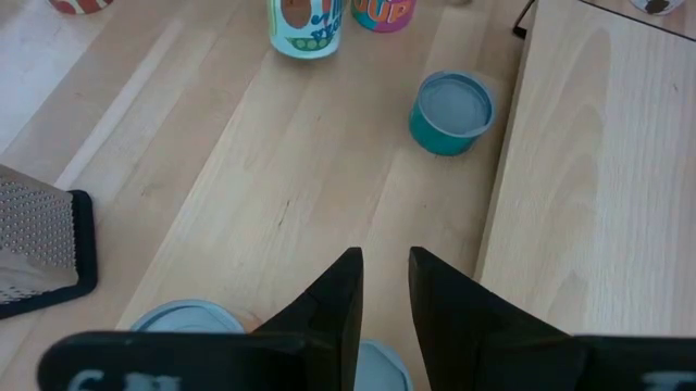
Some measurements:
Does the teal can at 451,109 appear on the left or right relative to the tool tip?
right

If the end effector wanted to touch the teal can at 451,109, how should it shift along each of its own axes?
right 7.2 centimeters, up 2.7 centimeters, forward 19.9 centimeters

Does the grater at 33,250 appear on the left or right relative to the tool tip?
left

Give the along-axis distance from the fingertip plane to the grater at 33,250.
8.1 centimeters

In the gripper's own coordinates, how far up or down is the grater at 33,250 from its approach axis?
down 4.1 centimeters

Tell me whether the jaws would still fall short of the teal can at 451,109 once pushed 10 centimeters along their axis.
yes

